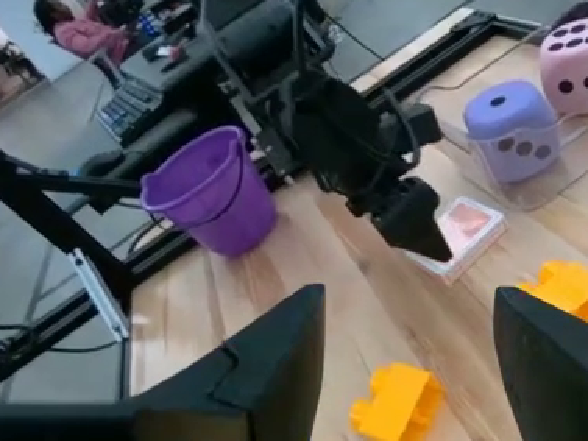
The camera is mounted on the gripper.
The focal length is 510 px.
Straight-line distance, point (384, 211) to point (407, 198) in centimetres?

2.2 cm

Straight-line distance, point (543, 395) to point (359, 415) in centimetres?

35.4 cm

Straight-line distance, point (39, 141) to point (228, 167) in centimetres?

442.2 cm

Point (543, 395) and point (228, 167): which one is nearer to the camera?

point (543, 395)

depth from camera for point (359, 415)
(Unit: centimetres)

40.7 cm

distance camera point (384, 211)
(Unit: centimetres)

40.6 cm

Point (407, 198) or point (130, 111), farther from camera?

point (130, 111)

